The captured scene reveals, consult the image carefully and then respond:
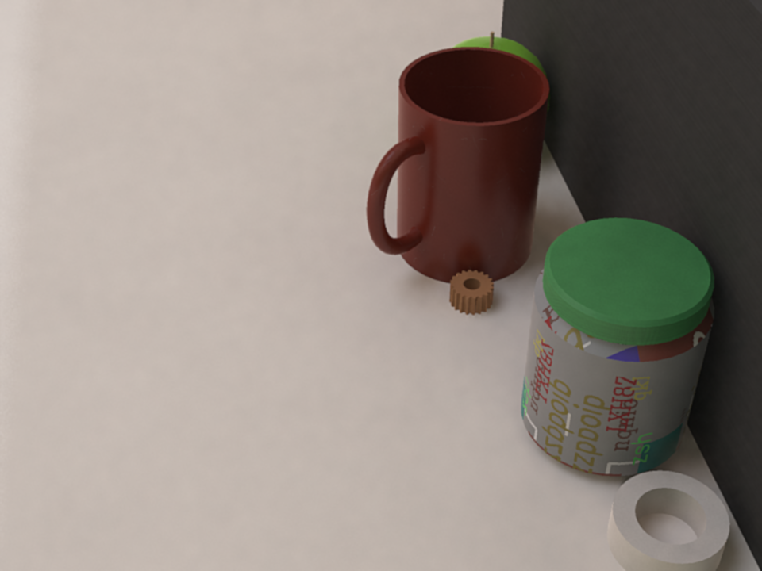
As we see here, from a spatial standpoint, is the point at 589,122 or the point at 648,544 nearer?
the point at 648,544

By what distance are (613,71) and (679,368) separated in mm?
197

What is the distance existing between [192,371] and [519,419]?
17.5 centimetres

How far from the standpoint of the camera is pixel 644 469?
1.854 feet

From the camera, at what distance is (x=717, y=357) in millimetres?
551

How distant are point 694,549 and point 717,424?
7.0cm

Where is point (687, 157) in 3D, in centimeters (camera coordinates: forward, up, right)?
(55.8, 6.1, 14.6)

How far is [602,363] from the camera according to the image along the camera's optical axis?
51.8 cm

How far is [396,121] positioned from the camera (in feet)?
2.65

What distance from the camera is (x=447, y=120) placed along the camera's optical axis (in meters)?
0.61

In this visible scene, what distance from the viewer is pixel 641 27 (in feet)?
1.96

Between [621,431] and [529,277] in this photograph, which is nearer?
[621,431]

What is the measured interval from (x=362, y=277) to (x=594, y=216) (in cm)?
14.6

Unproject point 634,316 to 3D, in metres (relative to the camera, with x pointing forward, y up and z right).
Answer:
(0.506, -0.014, 0.110)

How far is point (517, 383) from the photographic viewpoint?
2.032 ft

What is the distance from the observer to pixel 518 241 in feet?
2.21

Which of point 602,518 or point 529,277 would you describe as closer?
point 602,518
